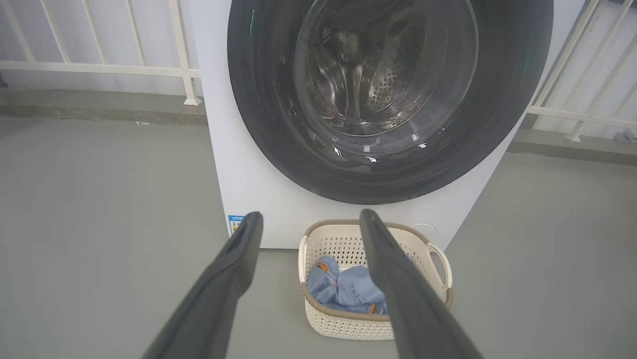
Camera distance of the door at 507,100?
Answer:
approx. 38.3cm
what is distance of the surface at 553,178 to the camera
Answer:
approx. 110.1cm
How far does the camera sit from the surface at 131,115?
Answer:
approx. 102.9cm
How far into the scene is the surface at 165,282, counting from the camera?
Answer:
approx. 52.5cm
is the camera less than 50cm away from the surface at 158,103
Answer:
no
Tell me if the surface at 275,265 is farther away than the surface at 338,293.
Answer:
yes
